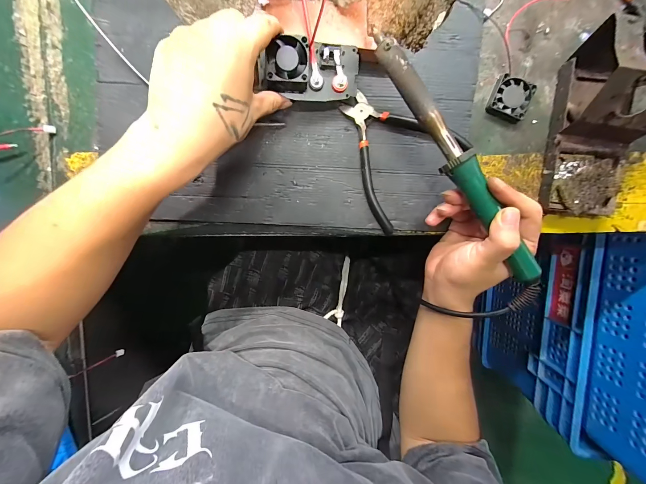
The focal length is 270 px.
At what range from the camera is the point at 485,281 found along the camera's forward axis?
0.259 m

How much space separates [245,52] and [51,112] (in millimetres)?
268

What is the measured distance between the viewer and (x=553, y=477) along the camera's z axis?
1239mm

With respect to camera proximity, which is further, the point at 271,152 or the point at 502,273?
the point at 271,152

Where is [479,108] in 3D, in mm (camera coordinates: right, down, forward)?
(175, -150, 305)

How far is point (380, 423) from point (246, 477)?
26.4 cm

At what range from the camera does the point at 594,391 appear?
453 millimetres

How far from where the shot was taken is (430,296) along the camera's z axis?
0.993ft

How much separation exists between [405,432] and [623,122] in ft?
1.364

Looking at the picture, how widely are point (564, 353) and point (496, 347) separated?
0.229 m

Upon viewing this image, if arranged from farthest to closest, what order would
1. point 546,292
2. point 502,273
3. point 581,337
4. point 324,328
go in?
point 546,292
point 581,337
point 324,328
point 502,273

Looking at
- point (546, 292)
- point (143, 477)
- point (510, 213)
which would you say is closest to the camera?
point (143, 477)

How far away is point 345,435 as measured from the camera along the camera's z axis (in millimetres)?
321

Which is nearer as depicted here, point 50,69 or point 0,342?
point 0,342

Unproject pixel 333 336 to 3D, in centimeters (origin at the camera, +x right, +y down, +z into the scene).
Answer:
(1.5, 14.0, 40.1)

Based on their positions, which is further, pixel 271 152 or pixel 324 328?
pixel 324 328

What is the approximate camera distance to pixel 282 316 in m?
0.409

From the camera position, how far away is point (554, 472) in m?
1.243

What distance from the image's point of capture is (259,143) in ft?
0.995

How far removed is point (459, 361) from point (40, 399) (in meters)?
0.371

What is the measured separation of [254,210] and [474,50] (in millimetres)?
303

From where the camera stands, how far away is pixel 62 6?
293 mm

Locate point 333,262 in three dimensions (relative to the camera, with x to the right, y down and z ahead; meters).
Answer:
(0.020, 0.037, 0.487)
